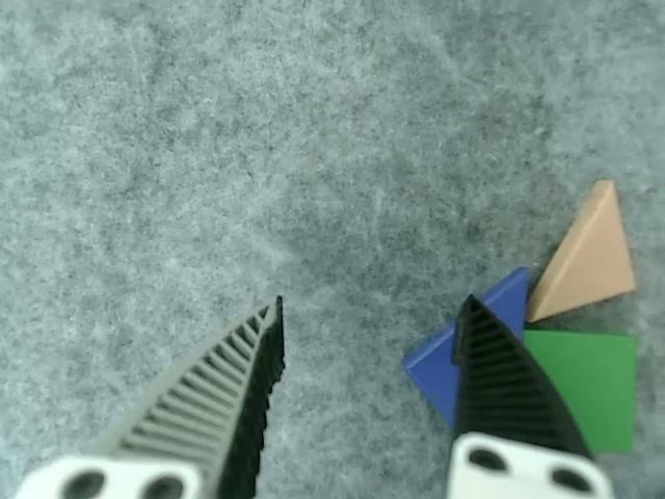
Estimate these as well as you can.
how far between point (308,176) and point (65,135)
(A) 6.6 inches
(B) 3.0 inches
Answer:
(B) 3.0 inches
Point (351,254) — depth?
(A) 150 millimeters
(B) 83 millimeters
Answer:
(A) 150 millimeters
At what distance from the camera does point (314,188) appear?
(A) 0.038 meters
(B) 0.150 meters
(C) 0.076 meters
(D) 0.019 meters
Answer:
(B) 0.150 meters
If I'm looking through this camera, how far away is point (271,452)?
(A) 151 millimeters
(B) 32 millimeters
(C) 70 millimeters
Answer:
(A) 151 millimeters
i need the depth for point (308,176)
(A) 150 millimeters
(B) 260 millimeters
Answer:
(A) 150 millimeters
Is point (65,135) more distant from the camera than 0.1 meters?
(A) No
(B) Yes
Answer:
(B) Yes
